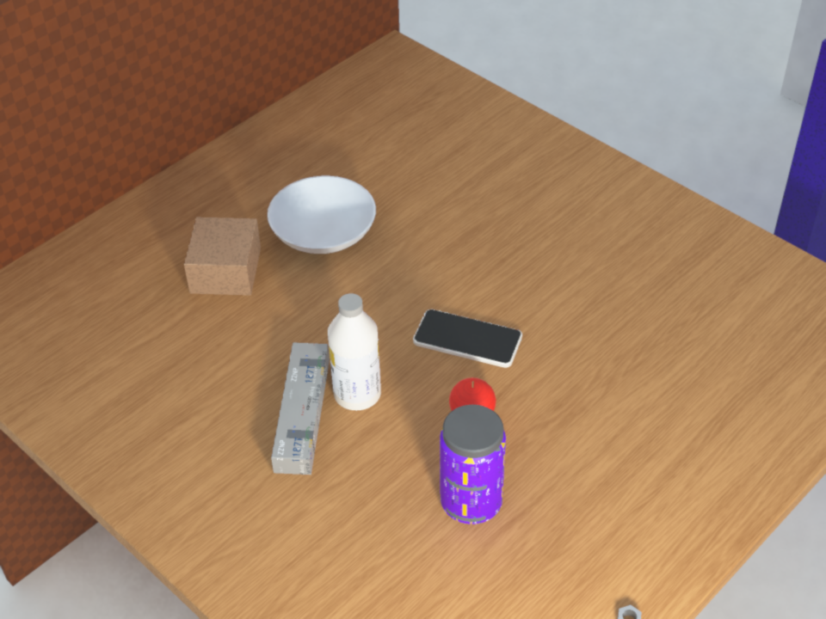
The box at <223, 256> sits 1.84 metres from the camera.
The vector from the box at <223, 256> to the surface at <35, 495> has a length of 0.69 metres.
The picture puts the phone at <468, 338> at a depth of 1.79 metres.
distance from the bottle at <354, 355> to the phone at <468, 338> is roughly 0.22 metres
Along the camera's viewing axis, the bottle at <354, 355> is 1.64 metres out.
Of the surface at <347, 375> and the surface at <35, 495>, the one sitting further away is the surface at <35, 495>.
